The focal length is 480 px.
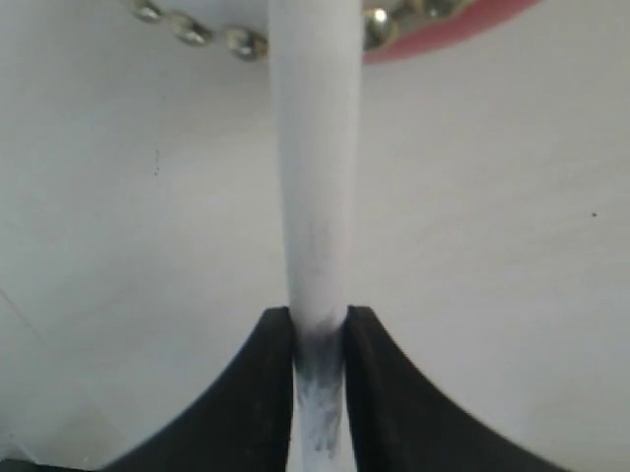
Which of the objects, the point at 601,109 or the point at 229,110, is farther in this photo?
the point at 229,110

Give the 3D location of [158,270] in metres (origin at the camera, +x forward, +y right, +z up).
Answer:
(0.302, -0.096, -0.035)

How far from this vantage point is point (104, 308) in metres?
0.354

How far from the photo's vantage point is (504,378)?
22.6cm

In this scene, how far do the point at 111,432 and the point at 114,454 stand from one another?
4.3cm

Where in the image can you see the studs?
(240,40)

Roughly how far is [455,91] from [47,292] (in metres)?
0.346

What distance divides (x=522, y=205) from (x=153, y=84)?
0.172 m

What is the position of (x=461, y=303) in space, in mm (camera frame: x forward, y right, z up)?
(216, 66, -40)

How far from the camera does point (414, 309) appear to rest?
0.752 ft

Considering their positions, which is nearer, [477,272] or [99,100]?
[477,272]

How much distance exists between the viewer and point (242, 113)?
0.715ft

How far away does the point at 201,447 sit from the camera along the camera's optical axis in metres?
0.063

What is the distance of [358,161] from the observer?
0.204 m

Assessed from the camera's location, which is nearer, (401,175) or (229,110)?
(401,175)

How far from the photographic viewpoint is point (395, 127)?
190 mm

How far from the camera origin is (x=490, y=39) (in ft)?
0.531
